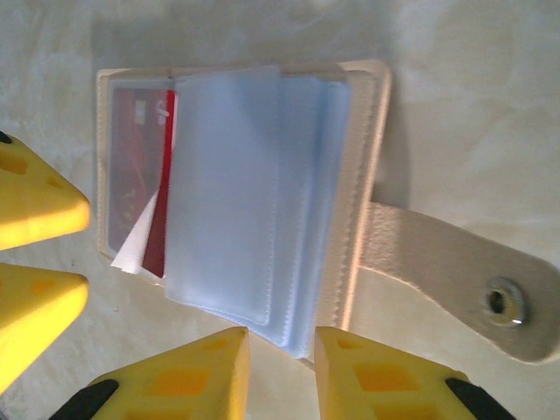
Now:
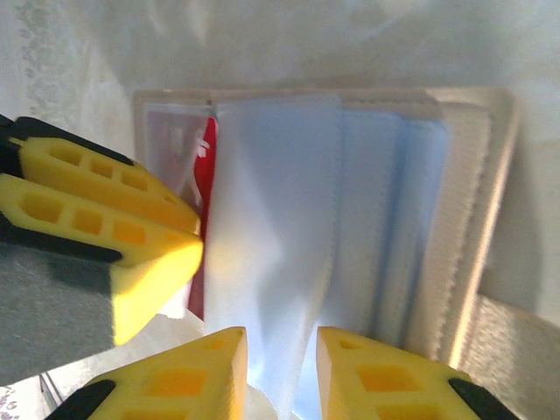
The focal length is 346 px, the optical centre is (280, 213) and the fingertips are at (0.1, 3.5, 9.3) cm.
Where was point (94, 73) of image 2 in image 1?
[46, 44]
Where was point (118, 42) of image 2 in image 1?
[77, 16]
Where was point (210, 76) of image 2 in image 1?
[171, 54]
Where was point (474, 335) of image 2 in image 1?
[371, 231]
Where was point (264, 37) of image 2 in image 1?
[221, 24]
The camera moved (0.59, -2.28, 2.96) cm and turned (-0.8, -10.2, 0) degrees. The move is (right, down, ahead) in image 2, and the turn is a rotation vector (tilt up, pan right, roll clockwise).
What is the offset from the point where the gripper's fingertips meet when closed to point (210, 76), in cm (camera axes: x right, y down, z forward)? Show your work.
Same point in image 1: (171, 54)
Lens distortion: small
Without the rotation = (171, 54) rotated by (0.8, 10.2, 0) degrees = (235, 54)
Shift in x = 235 − 210 = 25 px
Pixels from centre = 235 − 280 = -45 px
Depth = (focal length × move right − pixels from centre × move ahead) / shift = (346 × 0.59 − (-45) × 2.96) / 25 = (204.14 − (-133.2)) / 25 = 337.34 / 25 = 13.5 cm
Right of the camera = (x − centre x) × depth / focal length = (210 − 280) × 13.5 / 346 = -2.7 cm
Down from the camera = (y − centre y) × depth / focal length = (76 − 213) × 13.5 / 346 = -5.3 cm
Offset = (right, down, depth) − fingertips = (-2.7, -5.3, 13.5) − (0.1, 3.5, 9.3) = (-2.8, -8.8, 4.2) cm
Between the fingers? no
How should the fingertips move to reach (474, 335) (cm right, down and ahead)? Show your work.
Same point in image 1: (371, 231)
Lens distortion: small
Without the rotation = (371, 231) rotated by (0.8, 10.2, 0) degrees = (441, 227)
Shift in y = 227 − 335 = -108 px
Pixels from centre = 227 − 213 = 14 px
Depth = (focal length × move down − pixels from centre × move ahead) / shift = (346 × (-2.28) − 14 × 2.96) / (-108) = (-788.88 − 41.44) / (-108) = -830.32 / (-108) = 7.7 cm
Right of the camera = (x − centre x) × depth / focal length = (474 − 280) × 7.7 / 346 = 4.3 cm
Down from the camera = (y − centre y) × depth / focal length = (335 − 213) × 7.7 / 346 = 2.7 cm
Offset = (right, down, depth) − fingertips = (4.3, 2.7, 7.7) − (0.1, 3.5, 9.3) = (4.2, -0.8, -1.6) cm
Between the fingers? maybe
